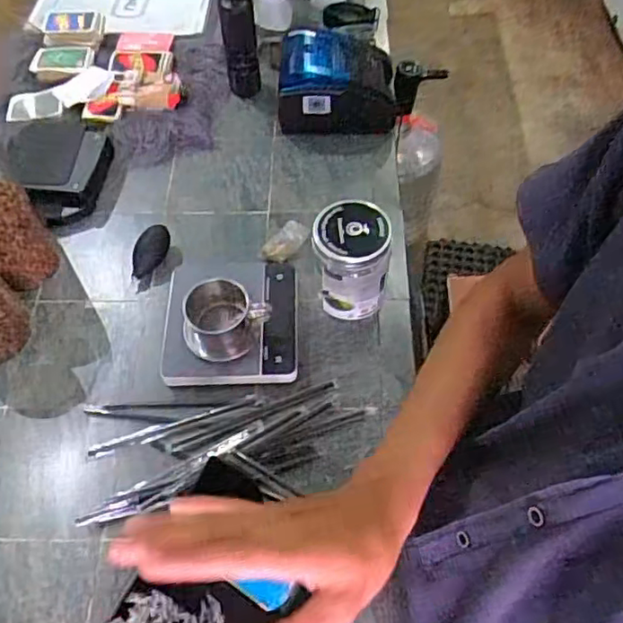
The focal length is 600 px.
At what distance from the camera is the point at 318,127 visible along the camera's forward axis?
0.94 metres

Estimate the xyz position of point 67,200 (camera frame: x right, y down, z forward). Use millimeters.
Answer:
(-349, -159, 866)

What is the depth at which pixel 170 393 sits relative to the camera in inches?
28.31

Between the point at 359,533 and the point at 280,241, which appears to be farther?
the point at 280,241

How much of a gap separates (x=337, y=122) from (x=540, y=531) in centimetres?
73.3

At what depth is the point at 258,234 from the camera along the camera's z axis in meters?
0.85

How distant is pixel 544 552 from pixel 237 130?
79.5 cm

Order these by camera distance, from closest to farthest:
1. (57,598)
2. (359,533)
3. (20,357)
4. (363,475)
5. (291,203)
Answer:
1. (359,533)
2. (363,475)
3. (57,598)
4. (20,357)
5. (291,203)

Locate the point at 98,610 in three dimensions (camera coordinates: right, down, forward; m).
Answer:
(-0.212, 0.297, 0.600)

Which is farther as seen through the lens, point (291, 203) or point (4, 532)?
point (291, 203)

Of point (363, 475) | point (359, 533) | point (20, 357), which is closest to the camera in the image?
point (359, 533)

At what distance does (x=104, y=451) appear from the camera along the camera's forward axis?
0.69m

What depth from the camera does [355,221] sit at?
695mm

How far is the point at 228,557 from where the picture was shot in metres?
0.36

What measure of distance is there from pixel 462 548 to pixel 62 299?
59.8 cm

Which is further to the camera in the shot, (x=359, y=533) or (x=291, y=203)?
(x=291, y=203)

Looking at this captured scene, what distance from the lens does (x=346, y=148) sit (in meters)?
0.95

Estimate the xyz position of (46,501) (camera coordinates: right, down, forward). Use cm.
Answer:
(-29.1, 20.8, 66.3)

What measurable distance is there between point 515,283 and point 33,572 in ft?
1.84

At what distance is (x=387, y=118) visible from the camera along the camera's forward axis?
100.0 centimetres

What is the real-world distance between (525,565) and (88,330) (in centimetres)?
59.2

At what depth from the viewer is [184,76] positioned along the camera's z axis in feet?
3.25

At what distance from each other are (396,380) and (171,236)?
1.203 feet
